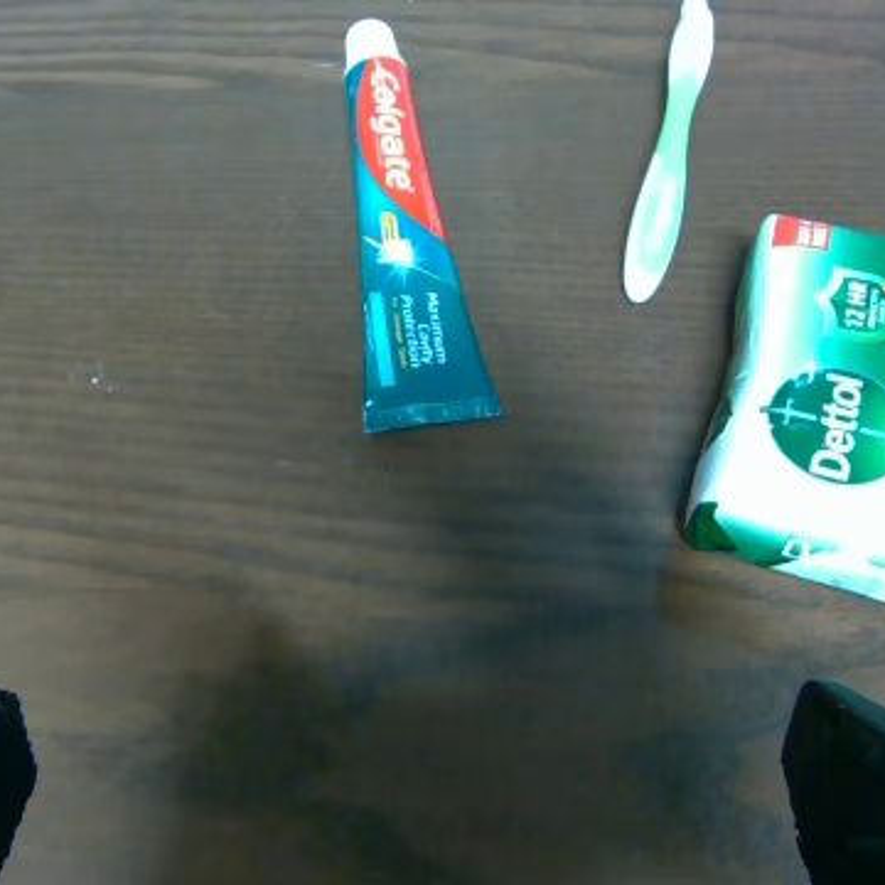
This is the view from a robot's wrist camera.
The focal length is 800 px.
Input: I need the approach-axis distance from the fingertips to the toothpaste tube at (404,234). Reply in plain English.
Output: That'd be 14.8 cm.
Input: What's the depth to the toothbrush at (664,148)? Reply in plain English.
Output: 23.7 cm, roughly.
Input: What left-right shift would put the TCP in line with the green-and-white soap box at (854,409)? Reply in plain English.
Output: I'd say 9.8 cm right.
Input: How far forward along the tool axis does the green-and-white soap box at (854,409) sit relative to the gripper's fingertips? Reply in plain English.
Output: That'd be 8.2 cm.
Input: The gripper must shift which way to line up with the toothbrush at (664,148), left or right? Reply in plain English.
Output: I'd say right.
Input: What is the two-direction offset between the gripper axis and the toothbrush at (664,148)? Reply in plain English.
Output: You'd move 8.3 cm right and 4.7 cm up.
